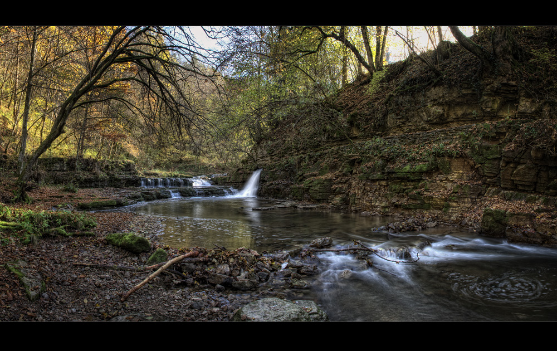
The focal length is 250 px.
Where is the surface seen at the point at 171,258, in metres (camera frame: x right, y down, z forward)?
(-1.86, 1.45, 4.30)

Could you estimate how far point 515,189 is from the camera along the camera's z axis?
25.3 ft

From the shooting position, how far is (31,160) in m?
7.42

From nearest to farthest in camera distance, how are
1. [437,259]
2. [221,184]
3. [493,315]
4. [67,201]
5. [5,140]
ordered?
1. [493,315]
2. [437,259]
3. [67,201]
4. [5,140]
5. [221,184]

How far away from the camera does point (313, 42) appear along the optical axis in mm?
9727

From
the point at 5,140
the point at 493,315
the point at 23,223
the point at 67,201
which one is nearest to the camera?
the point at 493,315

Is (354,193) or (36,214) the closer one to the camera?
(36,214)

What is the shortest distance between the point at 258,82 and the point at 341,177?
7.36m

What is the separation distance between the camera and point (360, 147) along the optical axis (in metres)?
13.4

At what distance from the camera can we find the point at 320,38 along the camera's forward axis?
954 centimetres

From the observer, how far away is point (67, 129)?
61.7 ft

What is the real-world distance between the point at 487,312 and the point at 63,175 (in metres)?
22.3

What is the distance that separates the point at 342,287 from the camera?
13.8 ft

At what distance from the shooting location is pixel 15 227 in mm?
4141

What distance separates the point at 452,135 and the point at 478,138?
4.60 ft

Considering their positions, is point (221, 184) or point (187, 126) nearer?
point (187, 126)

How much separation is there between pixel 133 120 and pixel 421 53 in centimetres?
1335

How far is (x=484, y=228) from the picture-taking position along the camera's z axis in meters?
7.21

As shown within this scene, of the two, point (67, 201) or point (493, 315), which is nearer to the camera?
point (493, 315)

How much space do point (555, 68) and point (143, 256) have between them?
14.1m

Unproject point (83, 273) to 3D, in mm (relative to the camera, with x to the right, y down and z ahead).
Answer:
(-2713, 1359, 3432)

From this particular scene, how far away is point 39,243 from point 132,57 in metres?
4.30

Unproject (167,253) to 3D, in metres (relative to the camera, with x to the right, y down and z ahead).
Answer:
(-2.12, 1.49, 4.73)
